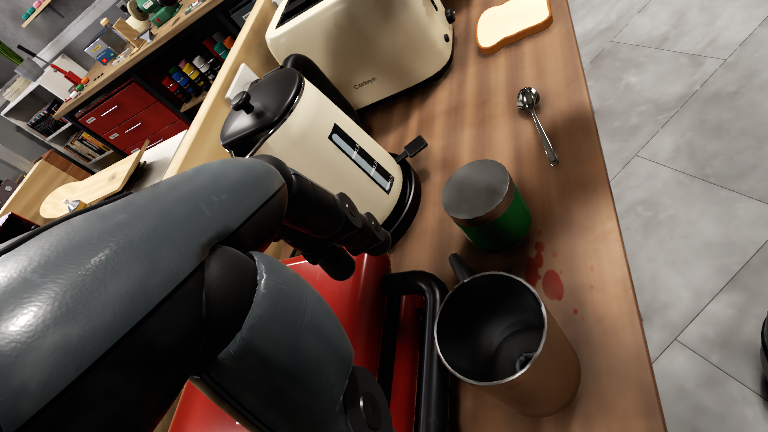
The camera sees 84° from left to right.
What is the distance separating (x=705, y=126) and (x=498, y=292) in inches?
55.75

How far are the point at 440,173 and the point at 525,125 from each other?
0.404 feet

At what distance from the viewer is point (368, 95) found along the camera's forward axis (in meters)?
0.727

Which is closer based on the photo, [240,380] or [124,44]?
[240,380]

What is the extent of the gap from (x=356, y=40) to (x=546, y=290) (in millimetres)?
456

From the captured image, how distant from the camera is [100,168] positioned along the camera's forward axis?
4.089 meters

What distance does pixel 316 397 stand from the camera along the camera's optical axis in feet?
0.293

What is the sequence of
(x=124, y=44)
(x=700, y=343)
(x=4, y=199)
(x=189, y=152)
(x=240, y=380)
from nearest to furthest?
(x=240, y=380), (x=189, y=152), (x=700, y=343), (x=124, y=44), (x=4, y=199)

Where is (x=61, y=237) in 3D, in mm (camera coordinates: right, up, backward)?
(-51, -3, -68)

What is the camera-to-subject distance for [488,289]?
0.347m

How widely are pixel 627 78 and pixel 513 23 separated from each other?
124.3 cm

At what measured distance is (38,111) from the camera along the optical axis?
3.752 meters

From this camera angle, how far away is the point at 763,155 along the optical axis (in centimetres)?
122.2

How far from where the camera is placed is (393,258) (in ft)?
1.773

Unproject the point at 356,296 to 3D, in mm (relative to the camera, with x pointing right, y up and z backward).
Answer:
(-24, -71, -378)

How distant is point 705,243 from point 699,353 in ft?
1.021

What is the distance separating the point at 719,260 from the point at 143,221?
142.4cm

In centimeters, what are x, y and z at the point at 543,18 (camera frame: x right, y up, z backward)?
(23.0, 28.5, -61.7)

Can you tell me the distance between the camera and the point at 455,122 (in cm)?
61.8

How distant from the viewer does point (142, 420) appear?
0.062 metres

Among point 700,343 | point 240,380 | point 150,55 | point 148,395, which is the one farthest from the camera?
point 150,55

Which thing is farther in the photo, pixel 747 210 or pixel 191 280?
pixel 747 210

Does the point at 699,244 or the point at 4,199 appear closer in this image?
the point at 699,244
